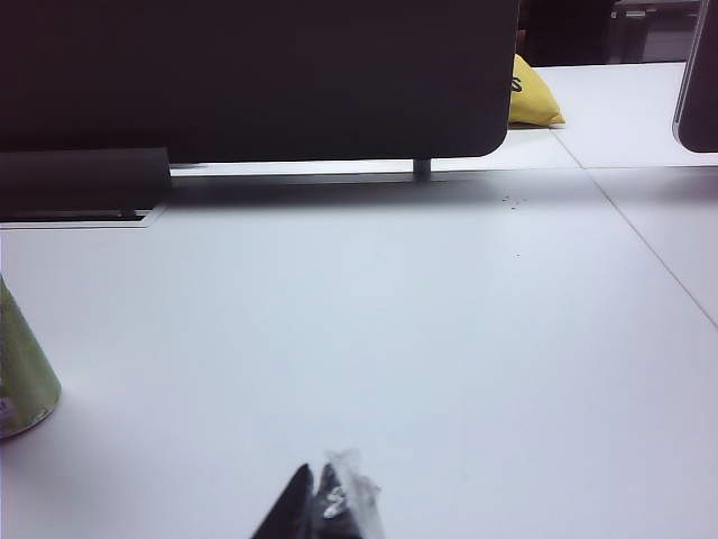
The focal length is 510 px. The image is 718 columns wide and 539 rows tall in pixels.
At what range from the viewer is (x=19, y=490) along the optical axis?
27.1 centimetres

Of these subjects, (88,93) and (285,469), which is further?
(88,93)

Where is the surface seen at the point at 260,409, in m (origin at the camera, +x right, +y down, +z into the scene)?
(-0.064, 0.087, 0.315)

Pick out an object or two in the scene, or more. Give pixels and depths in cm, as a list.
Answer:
- can [21, 365]: 30.2 cm

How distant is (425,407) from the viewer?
31.1cm

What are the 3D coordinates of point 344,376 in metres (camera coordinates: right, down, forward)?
(-0.014, 0.072, 0.337)

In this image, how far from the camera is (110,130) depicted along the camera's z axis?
642 mm

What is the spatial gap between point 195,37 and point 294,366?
424 millimetres

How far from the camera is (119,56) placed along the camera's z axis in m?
0.60

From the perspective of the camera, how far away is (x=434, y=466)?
0.27 meters

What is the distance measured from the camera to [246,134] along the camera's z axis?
630mm

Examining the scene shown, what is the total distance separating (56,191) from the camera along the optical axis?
0.66 m

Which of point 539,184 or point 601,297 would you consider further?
point 539,184

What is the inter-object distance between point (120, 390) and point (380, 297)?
199mm

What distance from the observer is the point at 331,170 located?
696mm

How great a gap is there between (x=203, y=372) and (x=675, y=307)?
349mm

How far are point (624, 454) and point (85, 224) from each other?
55.8 cm

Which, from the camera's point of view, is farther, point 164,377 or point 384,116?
point 384,116
